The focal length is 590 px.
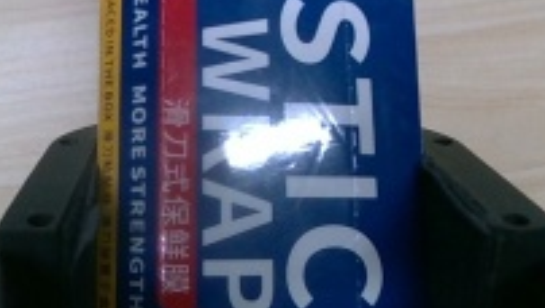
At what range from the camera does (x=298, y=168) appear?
8.0 cm

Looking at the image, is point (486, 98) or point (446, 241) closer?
point (446, 241)

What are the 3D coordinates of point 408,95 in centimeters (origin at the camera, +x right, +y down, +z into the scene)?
(1.9, -0.8, 8.7)

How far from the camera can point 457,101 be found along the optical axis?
249 mm

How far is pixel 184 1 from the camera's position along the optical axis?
79mm

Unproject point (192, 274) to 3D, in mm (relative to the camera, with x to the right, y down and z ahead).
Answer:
(-10, 15, 74)

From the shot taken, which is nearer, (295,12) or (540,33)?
(295,12)

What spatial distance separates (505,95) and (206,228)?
21.0 cm

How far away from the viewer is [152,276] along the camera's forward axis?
0.07m

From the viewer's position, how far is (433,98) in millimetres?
247

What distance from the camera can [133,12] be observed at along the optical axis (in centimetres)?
8.0

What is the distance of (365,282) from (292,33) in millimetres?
35

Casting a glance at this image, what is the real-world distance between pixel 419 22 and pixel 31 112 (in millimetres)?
157

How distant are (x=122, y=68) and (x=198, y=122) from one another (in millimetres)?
13

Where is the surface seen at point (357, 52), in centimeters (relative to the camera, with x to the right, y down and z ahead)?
(1.2, -1.4, 8.6)

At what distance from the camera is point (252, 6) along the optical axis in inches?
3.23

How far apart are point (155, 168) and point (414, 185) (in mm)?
36

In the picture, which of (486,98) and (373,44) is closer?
(373,44)

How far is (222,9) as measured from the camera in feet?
0.27

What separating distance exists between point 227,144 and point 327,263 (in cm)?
2.0

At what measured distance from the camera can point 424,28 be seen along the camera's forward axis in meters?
0.25
